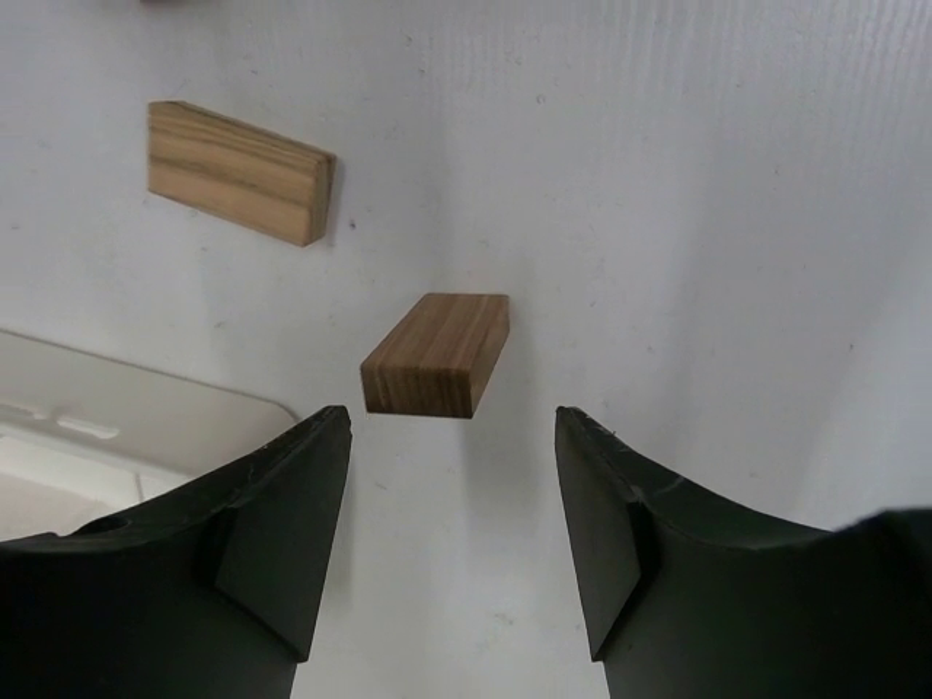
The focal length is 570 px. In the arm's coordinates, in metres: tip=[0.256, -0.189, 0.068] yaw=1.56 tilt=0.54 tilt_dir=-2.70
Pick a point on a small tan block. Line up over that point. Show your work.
Small tan block: pixel (439, 354)
Where the gripper would land: (447, 419)
Gap right in the picture ≈ -0.004 m
Gap up in the picture ≈ 0.016 m
Picture right, in the arm's axes = (cos(yaw), sin(yaw)) = (cos(1.56), sin(1.56)) = (0.011, 1.000)
Picture up, in the arm's axes = (-sin(yaw), cos(yaw)) = (-1.000, 0.011)
Move = gap right · picture right + gap up · picture up = -0.004 · (0.011, 1.000) + 0.016 · (-1.000, 0.011) = (-0.016, -0.004) m
New position = tip + move = (0.256, -0.189) + (-0.016, -0.004) = (0.240, -0.193) m
Length of the move = √((-0.016)² + (-0.004)²) = 0.016 m
Lined up before the move (within 0.02 m)? 0.016 < 0.02, so yes
